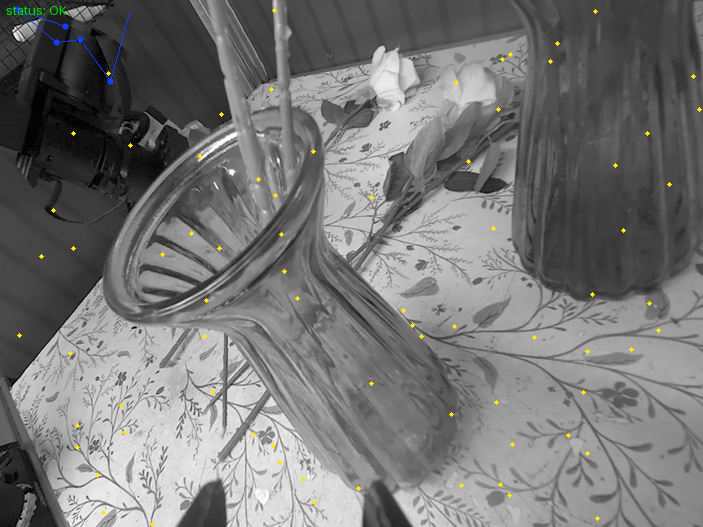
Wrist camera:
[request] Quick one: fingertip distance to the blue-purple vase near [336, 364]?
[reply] 0.093 metres
